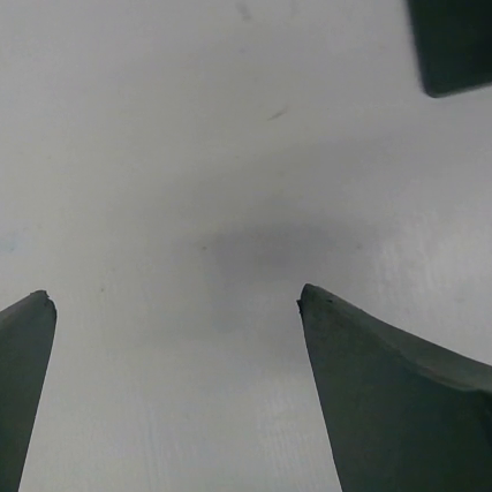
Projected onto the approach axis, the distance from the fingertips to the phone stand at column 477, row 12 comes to 16.0 cm.
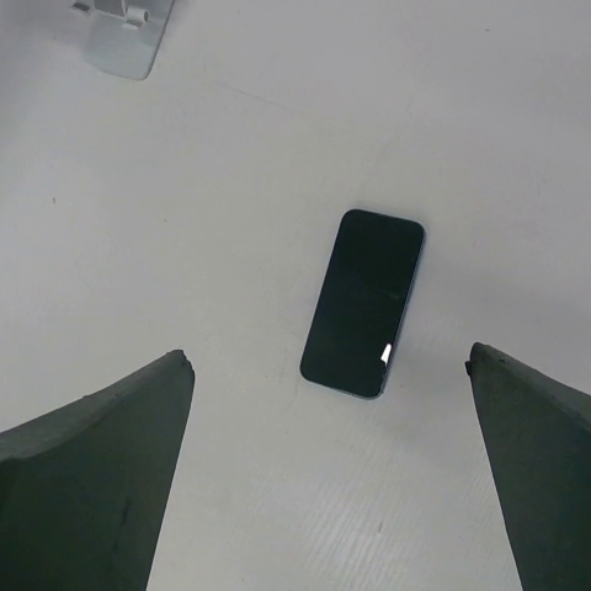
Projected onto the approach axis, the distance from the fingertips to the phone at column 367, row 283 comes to 17.5 cm.
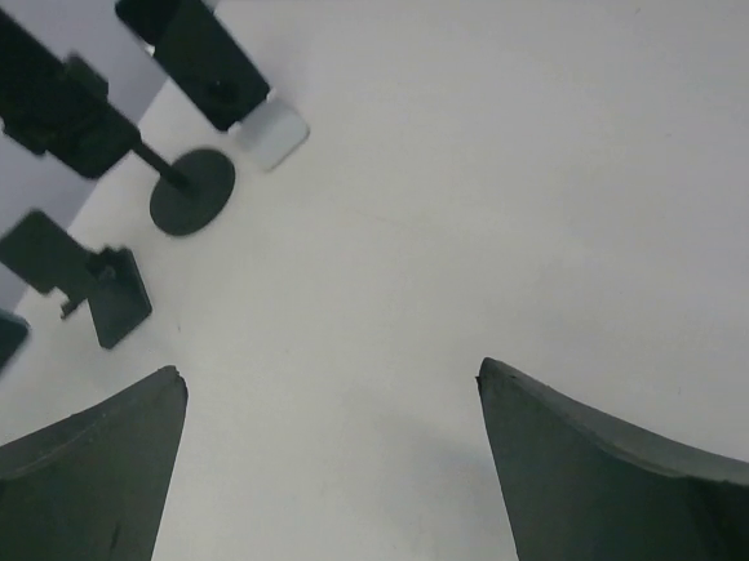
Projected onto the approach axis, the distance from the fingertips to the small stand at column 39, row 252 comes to 27.2 cm.
